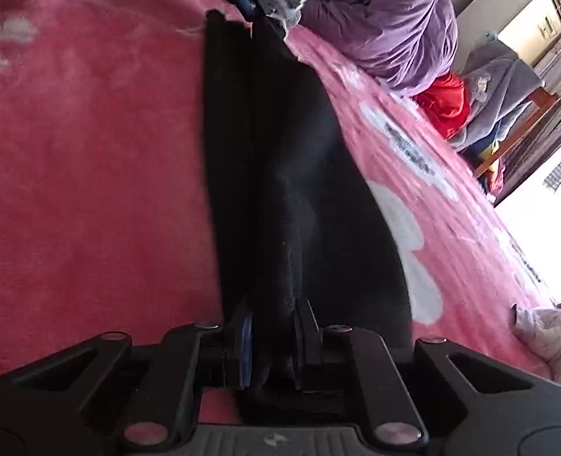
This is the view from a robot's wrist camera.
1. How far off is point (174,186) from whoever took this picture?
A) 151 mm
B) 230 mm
B)
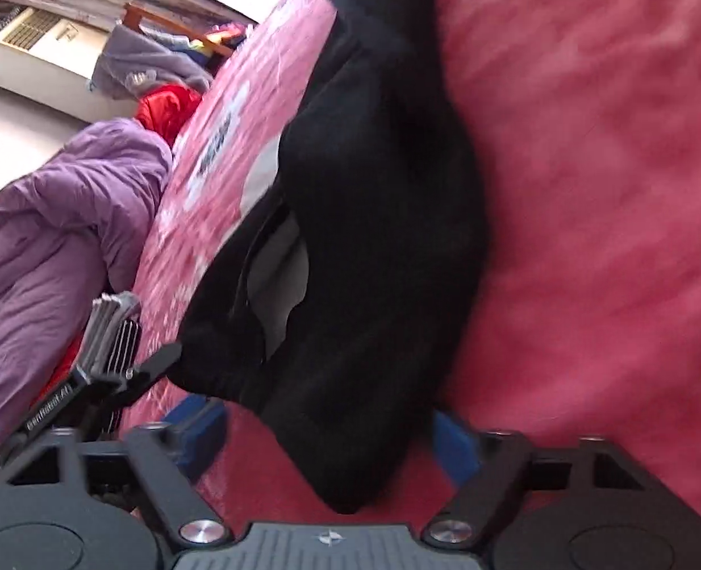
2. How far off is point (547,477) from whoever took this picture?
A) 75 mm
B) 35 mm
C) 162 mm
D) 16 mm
A)
